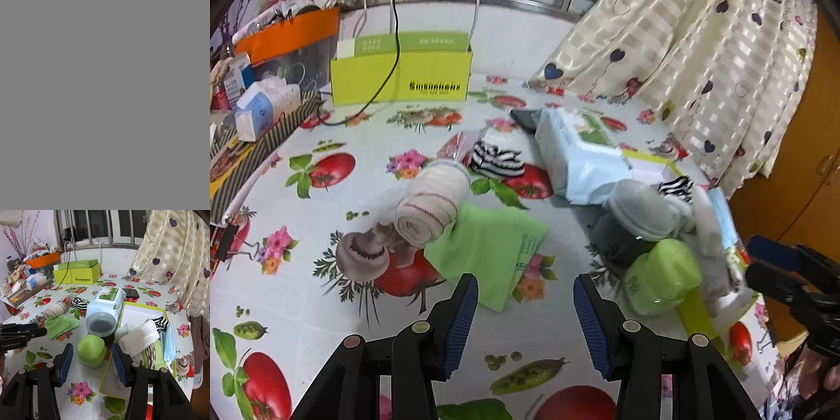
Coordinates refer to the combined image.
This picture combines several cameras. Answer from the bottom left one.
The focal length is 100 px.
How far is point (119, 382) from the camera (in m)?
0.154
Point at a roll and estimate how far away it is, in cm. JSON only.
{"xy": [54, 309], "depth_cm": 31.3}
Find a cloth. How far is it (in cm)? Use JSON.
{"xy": [60, 325], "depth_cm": 30.3}
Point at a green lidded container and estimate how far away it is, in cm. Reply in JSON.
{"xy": [92, 350], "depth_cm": 17.3}
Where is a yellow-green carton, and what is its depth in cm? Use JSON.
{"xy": [76, 274], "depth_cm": 51.4}
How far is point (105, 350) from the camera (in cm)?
18.6
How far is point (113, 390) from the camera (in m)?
0.156
